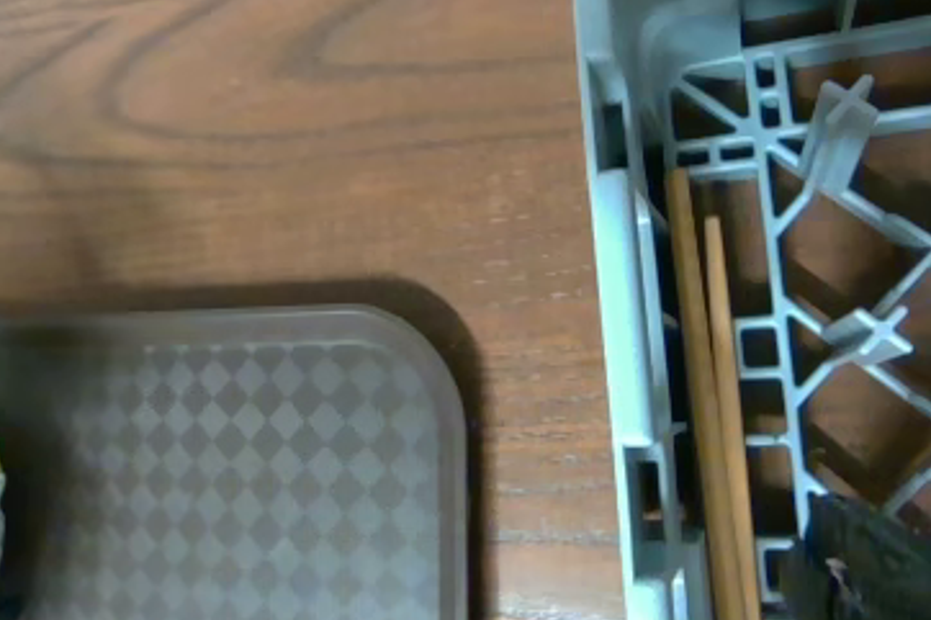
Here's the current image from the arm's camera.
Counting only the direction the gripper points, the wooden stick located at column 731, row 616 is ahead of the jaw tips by 11.2 centimetres.
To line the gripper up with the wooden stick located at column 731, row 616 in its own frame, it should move 10.8 centimetres to the right and 12.6 centimetres down.
